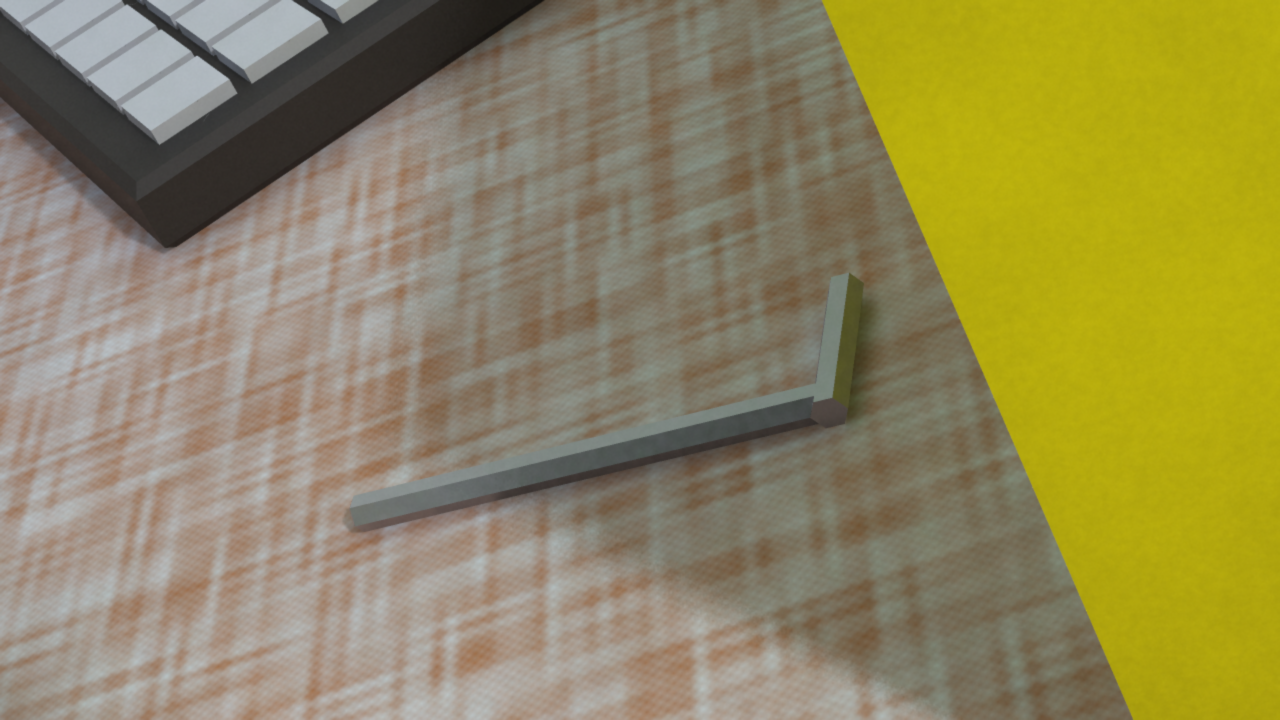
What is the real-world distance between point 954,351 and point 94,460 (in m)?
0.143

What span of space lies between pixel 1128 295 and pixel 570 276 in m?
0.181

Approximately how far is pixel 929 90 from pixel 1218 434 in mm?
46

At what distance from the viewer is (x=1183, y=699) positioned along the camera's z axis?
0.933 feet

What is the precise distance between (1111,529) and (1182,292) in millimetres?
27

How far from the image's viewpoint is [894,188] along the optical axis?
0.413m

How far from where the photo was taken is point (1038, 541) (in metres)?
0.340

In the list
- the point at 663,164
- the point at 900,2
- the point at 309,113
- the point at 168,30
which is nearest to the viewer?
the point at 900,2

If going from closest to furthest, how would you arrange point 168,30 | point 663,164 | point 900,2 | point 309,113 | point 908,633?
point 900,2 < point 908,633 < point 663,164 < point 309,113 < point 168,30

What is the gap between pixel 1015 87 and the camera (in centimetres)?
24.5

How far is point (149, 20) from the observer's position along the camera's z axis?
1.750 feet

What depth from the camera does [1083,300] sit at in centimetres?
25.7

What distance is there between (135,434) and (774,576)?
13.1 centimetres

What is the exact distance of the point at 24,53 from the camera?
54.5cm

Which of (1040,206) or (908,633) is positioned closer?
(1040,206)

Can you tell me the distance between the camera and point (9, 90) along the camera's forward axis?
544mm

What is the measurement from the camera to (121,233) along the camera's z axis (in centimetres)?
50.2

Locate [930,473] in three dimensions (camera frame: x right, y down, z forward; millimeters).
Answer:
(36, 14, 358)

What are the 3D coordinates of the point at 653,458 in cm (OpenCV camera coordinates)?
(0.2, 1.3, 38.2)

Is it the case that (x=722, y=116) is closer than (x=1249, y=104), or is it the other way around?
(x=1249, y=104)

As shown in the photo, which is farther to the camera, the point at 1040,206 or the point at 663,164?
the point at 663,164

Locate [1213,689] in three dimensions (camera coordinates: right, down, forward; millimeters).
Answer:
(56, 32, 284)

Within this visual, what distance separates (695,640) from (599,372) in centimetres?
6.5
